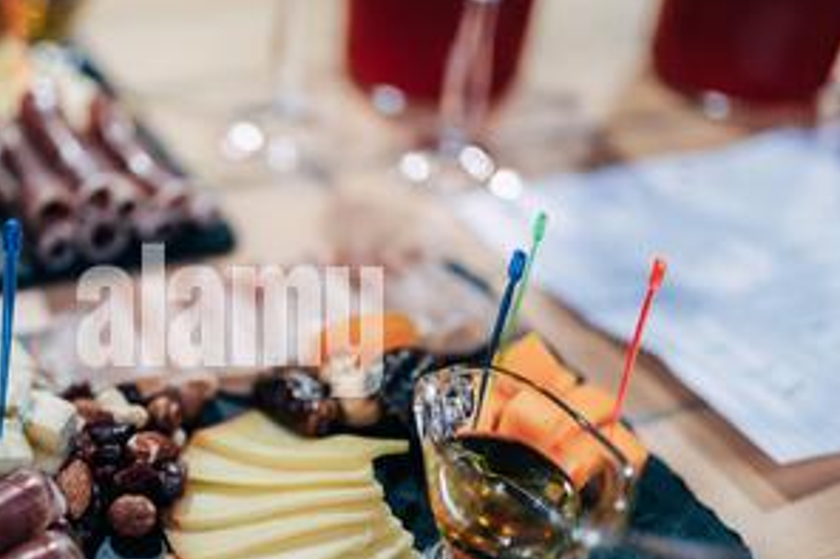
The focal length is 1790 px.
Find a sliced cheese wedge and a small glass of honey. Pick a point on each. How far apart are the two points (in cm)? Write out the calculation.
Sliced cheese wedge: at (268, 534), depth ≈ 52.4 cm
Small glass of honey: at (512, 495), depth ≈ 51.8 cm
Difference across the image ≈ 7.1 cm
Depth difference = 52.4 - 51.8 = 0.6 cm
Total distance = √(difference across the image² + depth difference²) = √(7.1² + 0.6²) = 7.1 cm
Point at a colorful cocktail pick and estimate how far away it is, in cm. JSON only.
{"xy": [7, 313], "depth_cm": 51.6}
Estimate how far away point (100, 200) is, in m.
0.661
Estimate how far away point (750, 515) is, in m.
0.574
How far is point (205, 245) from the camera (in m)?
0.681
